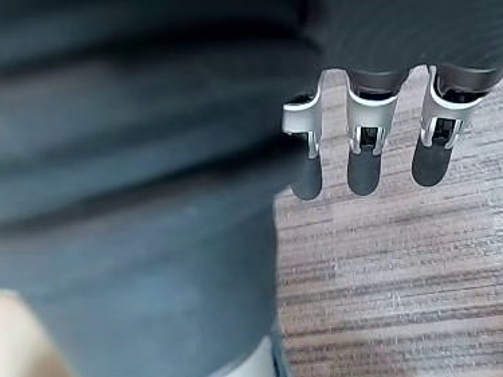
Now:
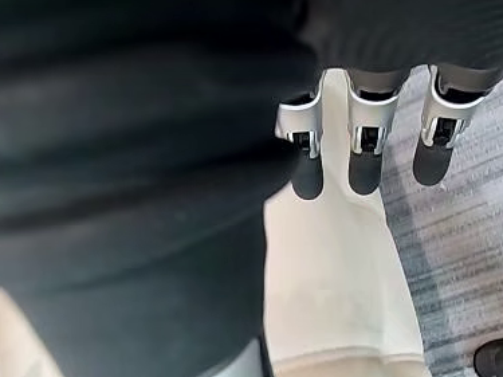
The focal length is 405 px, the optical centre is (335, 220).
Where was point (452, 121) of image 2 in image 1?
on the gripper
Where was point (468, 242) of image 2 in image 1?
[303, 251]
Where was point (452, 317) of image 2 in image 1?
hidden
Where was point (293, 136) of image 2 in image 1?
on the gripper
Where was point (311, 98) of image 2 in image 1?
on the gripper
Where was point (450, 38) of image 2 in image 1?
on the gripper
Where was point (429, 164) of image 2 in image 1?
on the gripper
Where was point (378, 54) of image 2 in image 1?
on the gripper
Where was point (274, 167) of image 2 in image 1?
on the gripper
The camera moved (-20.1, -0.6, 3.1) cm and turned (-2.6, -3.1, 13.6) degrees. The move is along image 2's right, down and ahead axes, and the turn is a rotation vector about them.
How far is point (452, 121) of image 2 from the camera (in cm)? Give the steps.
Same point in image 1: it moves with the camera, so can't triangulate
Depth ≈ 14.4 cm
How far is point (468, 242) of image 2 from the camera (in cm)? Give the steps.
Same point in image 1: (303, 251)
Lens distortion: small
Without the rotation = (303, 251) rotated by (2.6, 3.1, -13.6) degrees = (331, 237)
Disparity in x = 331 - 468 = -137 px
Pixels from centre = 331 - 335 = -4 px
Depth = (focal length × move right - pixels from centre × move ahead) / disparity = (405 × (-20.1) - (-4) × 3.1) / (-137) = (-8140.5 - (-12.4)) / (-137) = -8128.1 / (-137) = 59.3 cm
